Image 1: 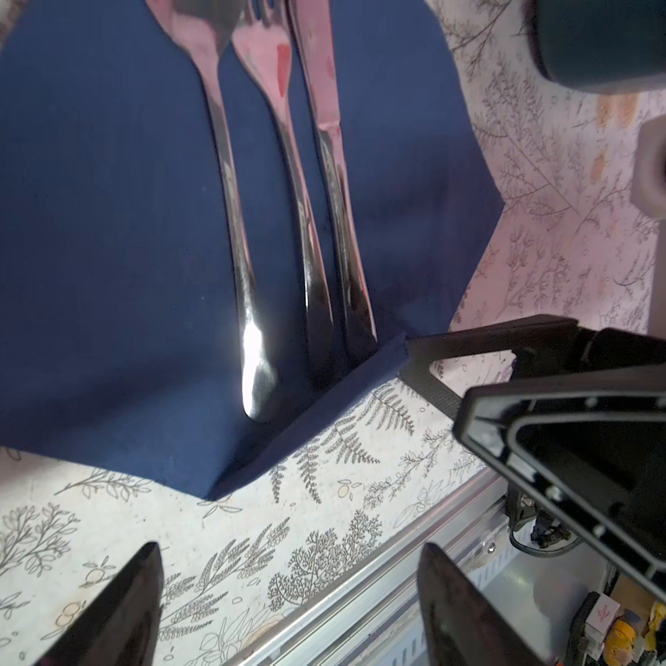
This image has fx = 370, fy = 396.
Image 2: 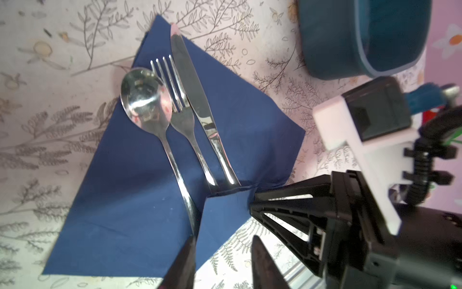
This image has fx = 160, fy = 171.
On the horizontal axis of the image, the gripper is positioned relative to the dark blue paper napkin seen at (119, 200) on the right.
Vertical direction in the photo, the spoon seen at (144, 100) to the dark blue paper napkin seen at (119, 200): down.
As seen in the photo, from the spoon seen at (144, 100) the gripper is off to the right.
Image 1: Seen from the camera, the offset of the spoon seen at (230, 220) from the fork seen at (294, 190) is 2.2 cm left, 1.4 cm down and 1.0 cm back.
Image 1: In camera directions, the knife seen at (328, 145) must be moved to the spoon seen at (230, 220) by 3.5 cm left, 3.1 cm down and 1.3 cm back.
